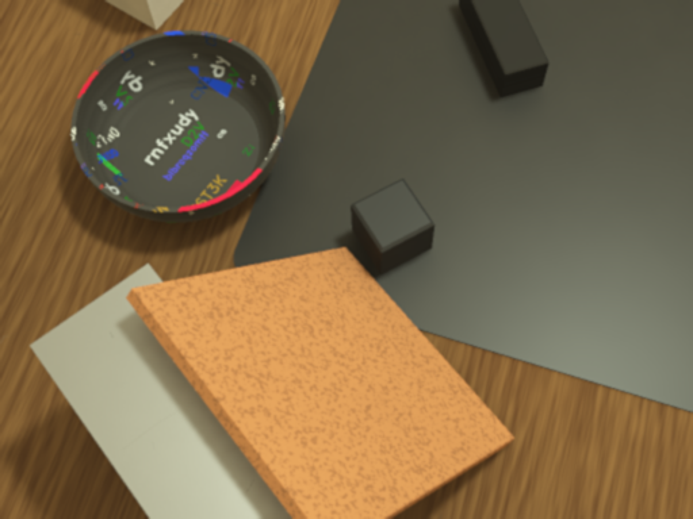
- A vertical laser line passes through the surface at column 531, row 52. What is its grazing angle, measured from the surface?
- 90 degrees
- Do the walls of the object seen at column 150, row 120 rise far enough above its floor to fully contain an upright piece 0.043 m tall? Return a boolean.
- false
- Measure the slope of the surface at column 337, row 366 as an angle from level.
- 44 degrees
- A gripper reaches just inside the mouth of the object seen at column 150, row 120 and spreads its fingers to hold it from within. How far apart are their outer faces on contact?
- 0.089 m
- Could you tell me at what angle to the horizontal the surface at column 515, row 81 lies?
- 90 degrees
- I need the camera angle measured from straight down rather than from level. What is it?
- 25 degrees
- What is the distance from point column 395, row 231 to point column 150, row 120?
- 0.134 m
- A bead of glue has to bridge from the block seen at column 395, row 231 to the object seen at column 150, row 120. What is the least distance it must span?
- 0.039 m
